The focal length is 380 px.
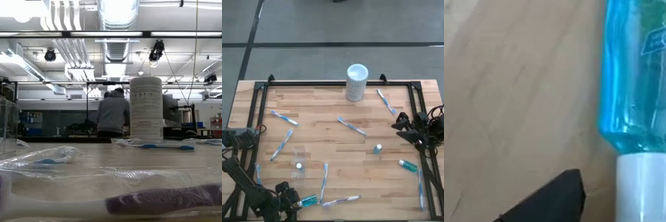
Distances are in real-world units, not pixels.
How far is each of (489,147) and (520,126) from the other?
10 millimetres

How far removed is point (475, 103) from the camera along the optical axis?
0.378ft

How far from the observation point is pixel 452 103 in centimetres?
11.5

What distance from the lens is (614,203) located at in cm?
11.1

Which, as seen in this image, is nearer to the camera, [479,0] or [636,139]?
[636,139]

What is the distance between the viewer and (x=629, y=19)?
0.361ft

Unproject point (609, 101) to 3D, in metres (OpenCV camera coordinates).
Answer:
(0.016, -0.003, 0.106)

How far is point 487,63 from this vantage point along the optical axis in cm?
11.9

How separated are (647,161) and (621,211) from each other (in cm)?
1.5

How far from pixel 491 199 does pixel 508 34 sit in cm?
5.0

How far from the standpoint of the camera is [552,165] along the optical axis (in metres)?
0.112

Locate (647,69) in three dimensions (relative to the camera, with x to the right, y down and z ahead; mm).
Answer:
(26, -12, 104)

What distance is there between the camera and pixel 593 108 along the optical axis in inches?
4.63

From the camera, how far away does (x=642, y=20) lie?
4.26 inches

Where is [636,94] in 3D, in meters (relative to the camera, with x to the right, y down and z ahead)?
(0.023, -0.004, 0.102)

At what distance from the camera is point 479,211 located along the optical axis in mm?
107

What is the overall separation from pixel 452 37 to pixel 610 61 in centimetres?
4.8

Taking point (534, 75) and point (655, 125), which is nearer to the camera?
point (655, 125)

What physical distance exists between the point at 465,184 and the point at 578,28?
0.059m
